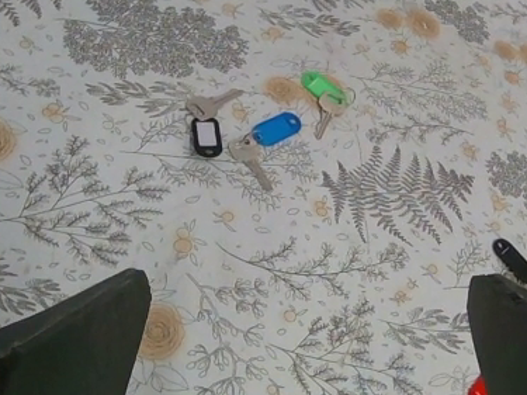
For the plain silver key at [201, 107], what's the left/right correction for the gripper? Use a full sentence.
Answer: Taken left-right from the claw, the plain silver key at [201, 107] is located 9.3 cm left.
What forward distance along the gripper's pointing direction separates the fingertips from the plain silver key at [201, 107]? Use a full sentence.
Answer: The axial distance from the jaws to the plain silver key at [201, 107] is 27.9 cm.
